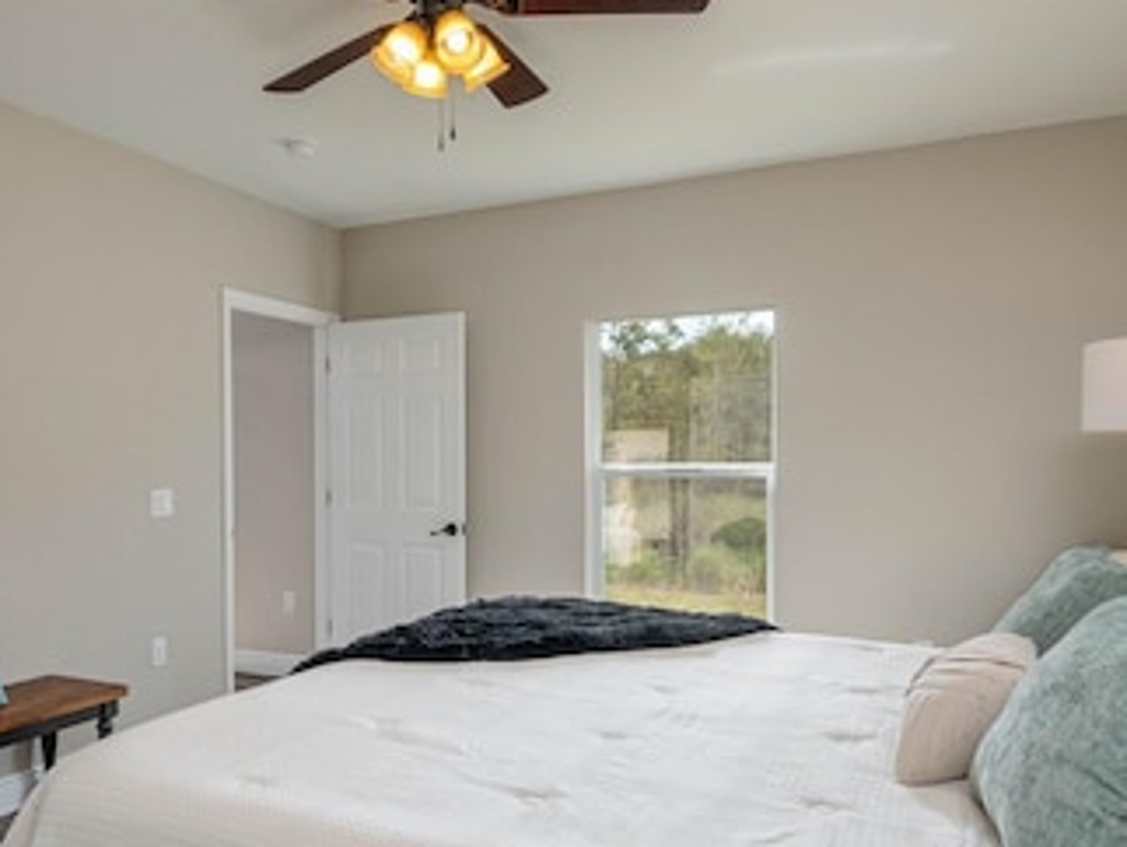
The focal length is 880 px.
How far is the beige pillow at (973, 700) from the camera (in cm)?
153.5
